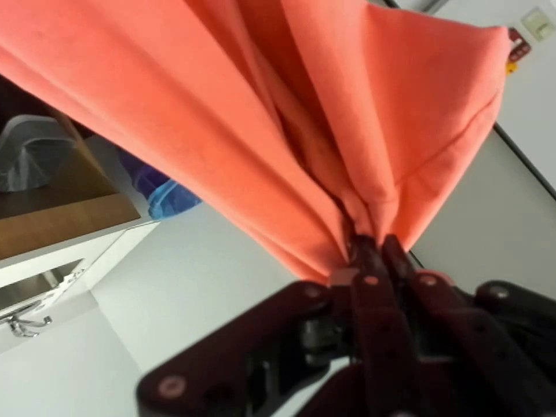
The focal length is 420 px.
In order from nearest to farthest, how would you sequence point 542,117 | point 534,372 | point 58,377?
point 534,372 < point 542,117 < point 58,377

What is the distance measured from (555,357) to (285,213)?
9.2 cm

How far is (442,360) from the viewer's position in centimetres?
9.6

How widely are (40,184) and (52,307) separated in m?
0.602

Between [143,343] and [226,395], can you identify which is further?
[143,343]

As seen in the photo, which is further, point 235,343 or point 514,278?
point 514,278

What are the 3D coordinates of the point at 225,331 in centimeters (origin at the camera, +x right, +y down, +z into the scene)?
(-1.3, 3.0, 10.3)

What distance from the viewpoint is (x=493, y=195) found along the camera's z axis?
5.831ft

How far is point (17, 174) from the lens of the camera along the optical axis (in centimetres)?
200.8

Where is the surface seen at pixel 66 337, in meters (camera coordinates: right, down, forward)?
(-0.970, 0.596, 1.989)

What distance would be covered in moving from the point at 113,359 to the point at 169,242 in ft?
2.006

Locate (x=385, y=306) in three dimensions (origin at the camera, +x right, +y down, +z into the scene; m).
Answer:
(0.028, 0.025, 0.108)

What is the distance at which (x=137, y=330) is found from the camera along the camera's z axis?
2.137 m

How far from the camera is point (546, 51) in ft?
5.362

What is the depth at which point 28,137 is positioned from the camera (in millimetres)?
1849

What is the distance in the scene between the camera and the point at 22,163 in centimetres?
195.6

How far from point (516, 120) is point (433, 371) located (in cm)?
192.1

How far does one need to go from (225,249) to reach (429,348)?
2089 mm

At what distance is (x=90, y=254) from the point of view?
1.807m

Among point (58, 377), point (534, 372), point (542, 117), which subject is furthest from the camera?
point (58, 377)

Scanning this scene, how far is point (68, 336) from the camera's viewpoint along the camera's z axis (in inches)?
78.61

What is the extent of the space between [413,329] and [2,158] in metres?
2.229

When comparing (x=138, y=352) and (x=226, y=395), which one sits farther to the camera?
(x=138, y=352)
